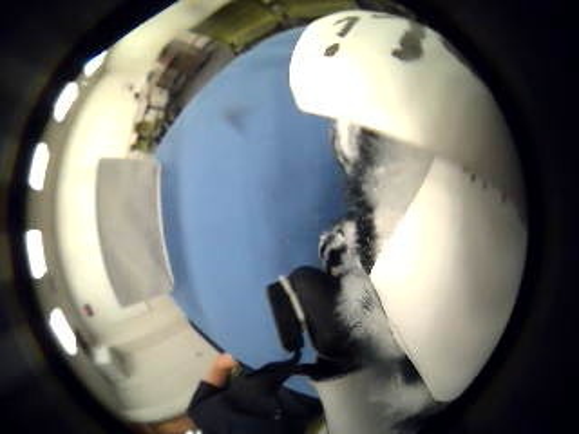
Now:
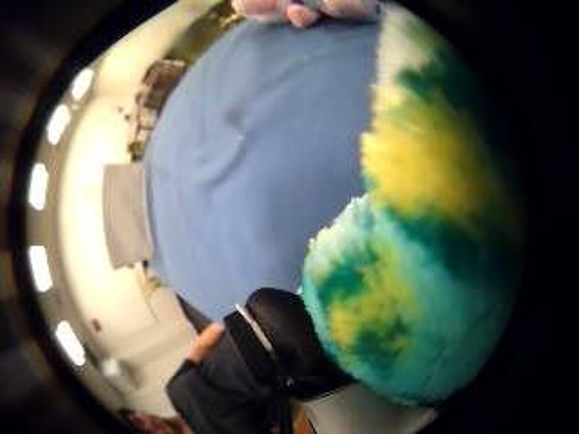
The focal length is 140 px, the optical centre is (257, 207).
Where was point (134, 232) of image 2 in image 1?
[160, 269]
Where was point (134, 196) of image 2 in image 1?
[158, 218]
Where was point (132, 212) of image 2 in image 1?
[156, 242]
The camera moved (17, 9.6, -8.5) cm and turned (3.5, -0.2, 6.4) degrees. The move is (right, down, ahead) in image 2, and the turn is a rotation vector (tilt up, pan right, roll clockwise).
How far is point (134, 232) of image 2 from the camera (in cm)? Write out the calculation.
Same point in image 1: (160, 269)
Lens distortion: too large to triangulate
Depth by eye ~ 32.2 cm
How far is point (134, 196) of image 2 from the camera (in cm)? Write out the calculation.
Same point in image 1: (158, 218)
Lens distortion: too large to triangulate
Depth by eye ~ 33.9 cm
